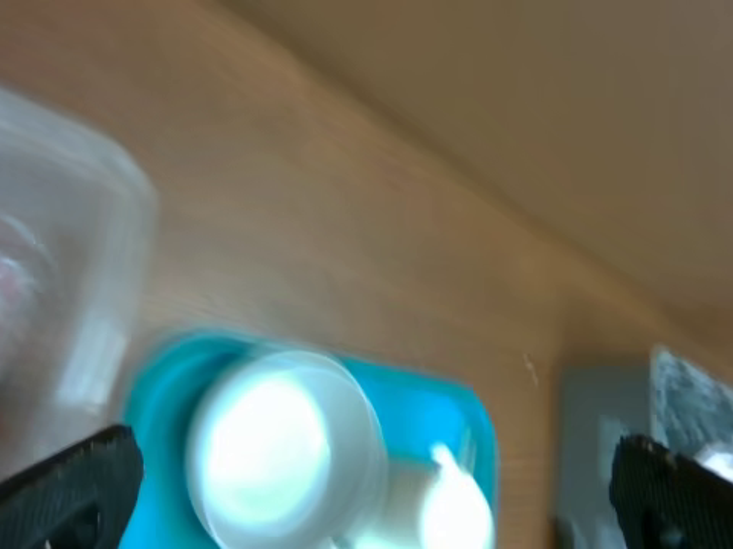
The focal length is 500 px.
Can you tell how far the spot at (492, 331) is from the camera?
Estimated at 477 millimetres.

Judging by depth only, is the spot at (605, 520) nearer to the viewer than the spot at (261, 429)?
No

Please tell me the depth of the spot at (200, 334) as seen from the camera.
Its depth is about 307 millimetres.

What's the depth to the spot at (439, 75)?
About 407 millimetres from the camera.

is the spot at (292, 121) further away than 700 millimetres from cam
No

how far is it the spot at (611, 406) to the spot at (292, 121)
My estimate is 394 millimetres.

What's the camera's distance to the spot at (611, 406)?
I'd say 473 millimetres.

